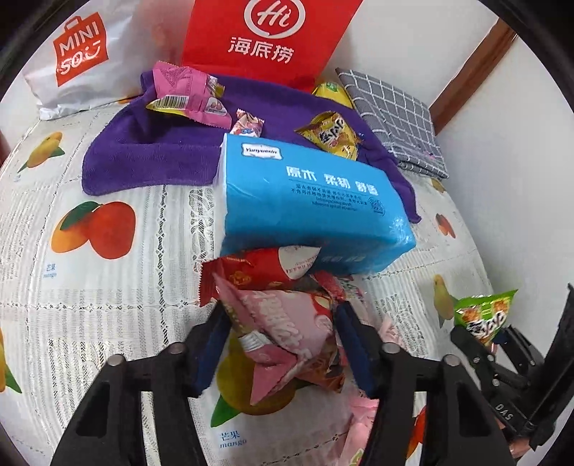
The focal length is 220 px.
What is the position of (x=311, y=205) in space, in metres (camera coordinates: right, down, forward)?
(0.017, -0.026, 0.126)

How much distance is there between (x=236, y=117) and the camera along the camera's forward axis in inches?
9.63

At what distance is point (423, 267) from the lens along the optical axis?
23.9cm

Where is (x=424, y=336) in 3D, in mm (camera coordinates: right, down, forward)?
(149, 92, 184)

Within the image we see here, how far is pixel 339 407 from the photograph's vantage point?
125mm

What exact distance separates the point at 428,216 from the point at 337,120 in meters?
0.223

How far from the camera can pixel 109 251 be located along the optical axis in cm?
12.3

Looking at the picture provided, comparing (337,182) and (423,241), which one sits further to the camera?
(423,241)

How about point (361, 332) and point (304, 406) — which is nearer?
point (361, 332)

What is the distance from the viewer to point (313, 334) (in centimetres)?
9.5

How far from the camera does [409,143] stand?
0.381 meters

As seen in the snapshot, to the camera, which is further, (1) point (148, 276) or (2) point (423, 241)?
(2) point (423, 241)

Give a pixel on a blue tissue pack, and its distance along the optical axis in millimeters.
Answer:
[309,201], 127 millimeters

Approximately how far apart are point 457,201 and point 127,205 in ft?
2.502

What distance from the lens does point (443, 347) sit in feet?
0.613

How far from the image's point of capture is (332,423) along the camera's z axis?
4.61 inches

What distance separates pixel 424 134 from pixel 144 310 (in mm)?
663

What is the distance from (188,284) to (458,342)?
22.1cm
